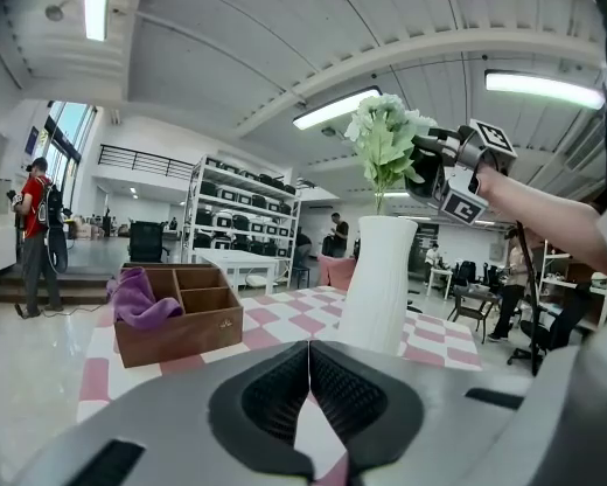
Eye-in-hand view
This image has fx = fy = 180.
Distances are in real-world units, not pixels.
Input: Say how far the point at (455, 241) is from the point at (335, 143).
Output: about 15.2 feet
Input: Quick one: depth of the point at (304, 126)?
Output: about 7.2 feet
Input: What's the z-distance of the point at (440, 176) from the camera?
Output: about 0.7 feet
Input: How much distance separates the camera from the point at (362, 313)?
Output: about 0.5 feet
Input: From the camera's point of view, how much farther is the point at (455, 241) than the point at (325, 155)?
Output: about 2.4 feet
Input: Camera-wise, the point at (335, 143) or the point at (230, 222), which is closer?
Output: the point at (230, 222)
